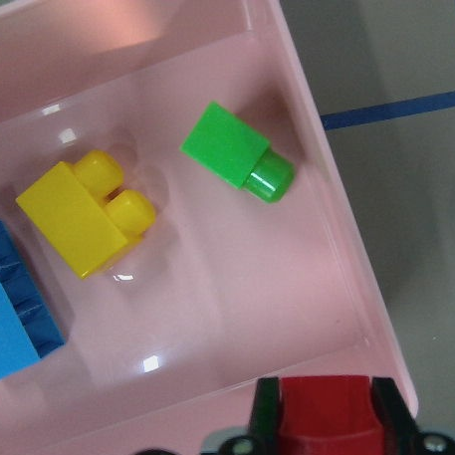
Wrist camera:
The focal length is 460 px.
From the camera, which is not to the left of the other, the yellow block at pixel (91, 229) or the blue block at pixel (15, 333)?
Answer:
the yellow block
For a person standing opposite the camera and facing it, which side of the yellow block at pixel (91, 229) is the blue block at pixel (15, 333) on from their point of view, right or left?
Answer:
right
